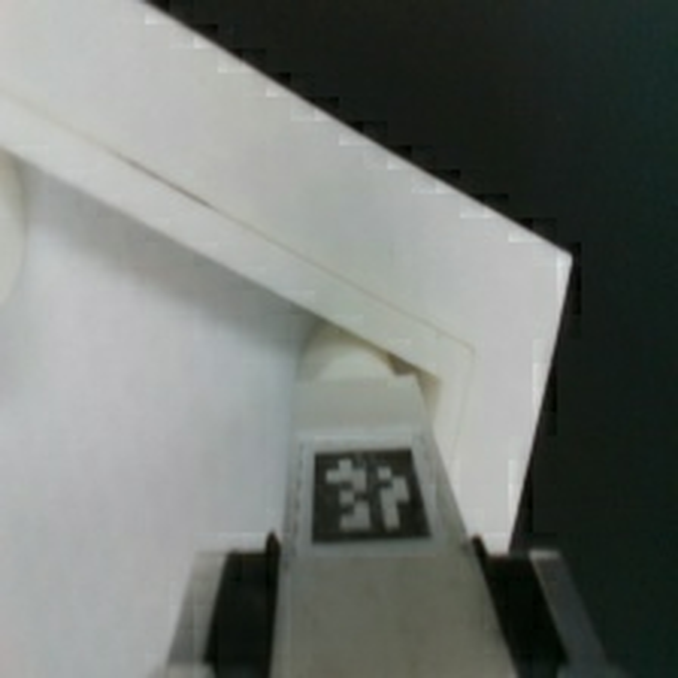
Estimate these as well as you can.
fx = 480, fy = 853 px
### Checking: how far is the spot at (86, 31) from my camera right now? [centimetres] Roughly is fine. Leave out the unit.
11

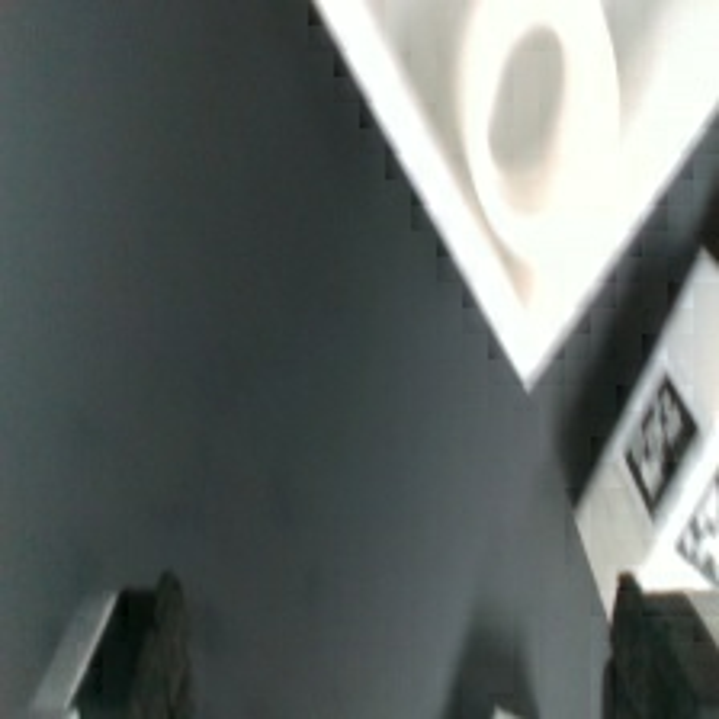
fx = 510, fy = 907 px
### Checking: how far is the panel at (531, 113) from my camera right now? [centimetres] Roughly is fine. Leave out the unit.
15

